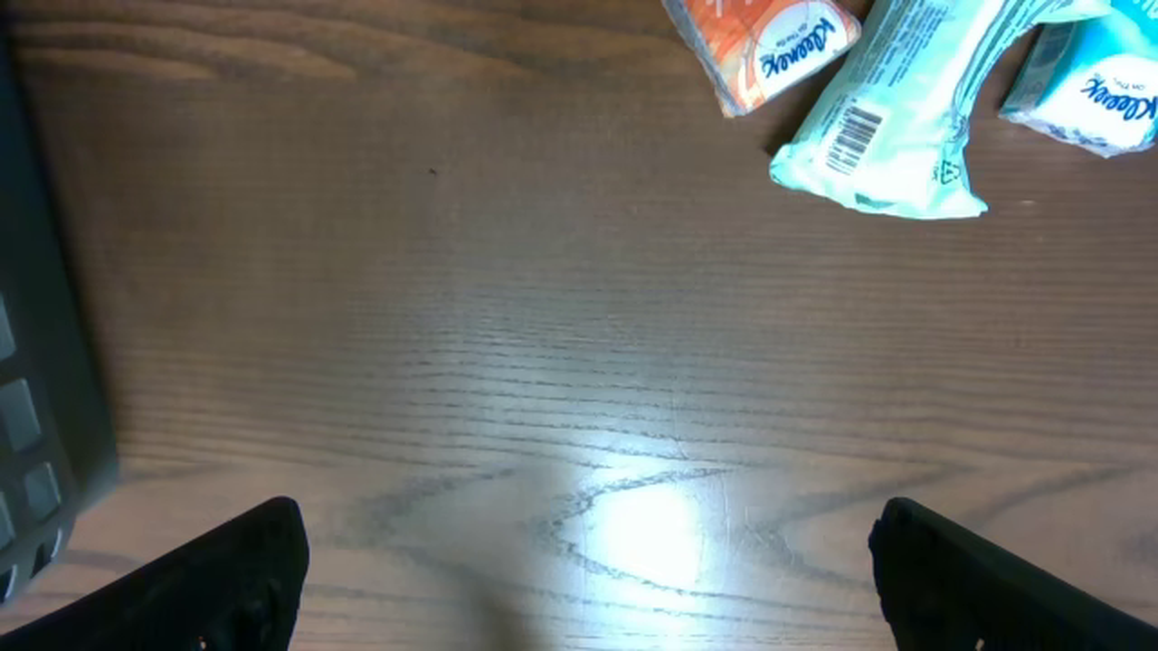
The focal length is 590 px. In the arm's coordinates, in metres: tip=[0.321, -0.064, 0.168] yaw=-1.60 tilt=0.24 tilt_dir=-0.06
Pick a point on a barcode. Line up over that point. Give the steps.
Barcode: pixel (858, 120)
Going straight down, the gripper lands at: (579, 316)
Error right in the image ≈ 0.102 m
Error up in the image ≈ 0.083 m
Image right, in the arm's axes = (cos(yaw), sin(yaw)) = (cos(-1.60), sin(-1.60)) = (-0.029, -1.000)
Image up, in the arm's axes = (-sin(yaw), cos(yaw)) = (1.000, -0.029)
Move = error right × image right + error up × image up = 0.102 × (-0.029, -1.000) + 0.083 × (1.000, -0.029) = (0.080, -0.104) m
Goal = tip + move = (0.321, -0.064) + (0.080, -0.104) = (0.401, -0.168) m
Distance to move = √(0.080² + (-0.104)²) = 0.131 m
Already lined up (within 0.02 m)? 0.131 ≥ 0.02, so no
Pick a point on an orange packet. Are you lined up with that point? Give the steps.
Orange packet: pixel (762, 42)
Going straight down, the gripper lands at: (579, 316)
Error right in the image ≈ 0.064 m
Error up in the image ≈ 0.108 m
Image right, in the arm's axes = (cos(yaw), sin(yaw)) = (cos(-1.60), sin(-1.60)) = (-0.029, -1.000)
Image up, in the arm's axes = (-sin(yaw), cos(yaw)) = (1.000, -0.029)
Move = error right × image right + error up × image up = 0.064 × (-0.029, -1.000) + 0.108 × (1.000, -0.029) = (0.106, -0.067) m
Goal = tip + move = (0.321, -0.064) + (0.106, -0.067) = (0.427, -0.131) m
Distance to move = √(0.106² + (-0.067)²) = 0.125 m
Lined up (within 0.02 m)? 0.125 ≥ 0.02, so no
